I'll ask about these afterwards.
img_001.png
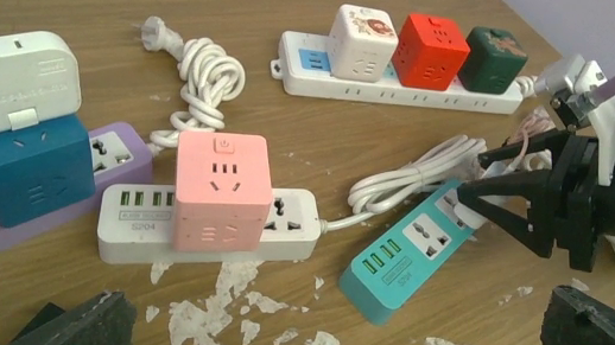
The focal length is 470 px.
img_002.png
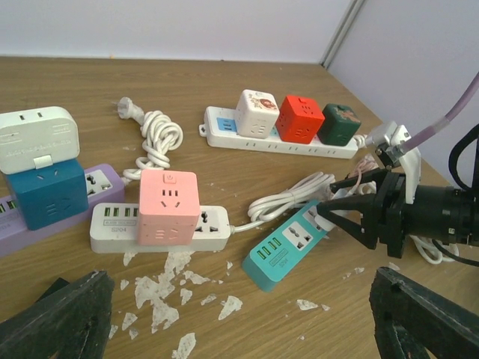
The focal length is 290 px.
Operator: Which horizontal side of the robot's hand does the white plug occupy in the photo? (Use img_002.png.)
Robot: Left.
